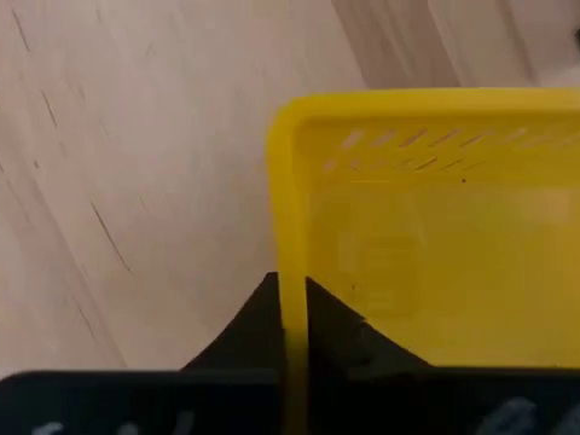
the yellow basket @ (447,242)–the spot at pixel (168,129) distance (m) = 0.101
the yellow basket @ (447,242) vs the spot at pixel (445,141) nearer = spot at pixel (445,141)
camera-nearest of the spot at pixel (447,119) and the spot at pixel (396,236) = spot at pixel (447,119)
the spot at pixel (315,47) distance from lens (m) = 0.131
